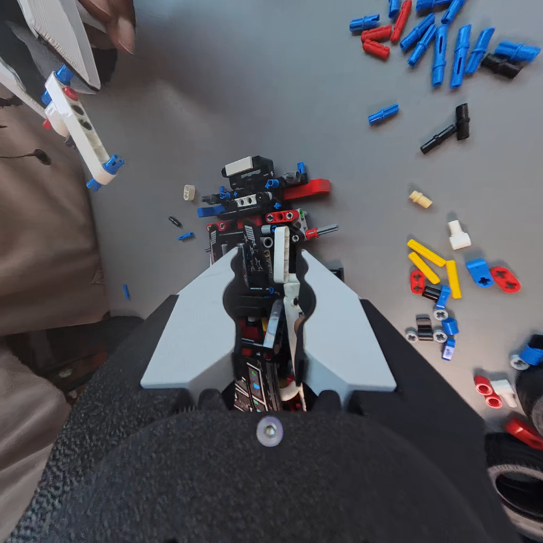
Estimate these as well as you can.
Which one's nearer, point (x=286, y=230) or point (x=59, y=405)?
That would be point (x=286, y=230).
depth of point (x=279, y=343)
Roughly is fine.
It's about 15 cm away.
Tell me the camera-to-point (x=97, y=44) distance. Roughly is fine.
It's roughly 17 cm from the lens.
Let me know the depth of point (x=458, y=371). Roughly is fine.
It's about 15 cm away.
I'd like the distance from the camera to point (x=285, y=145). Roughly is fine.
The camera is 17 cm from point (x=285, y=145).
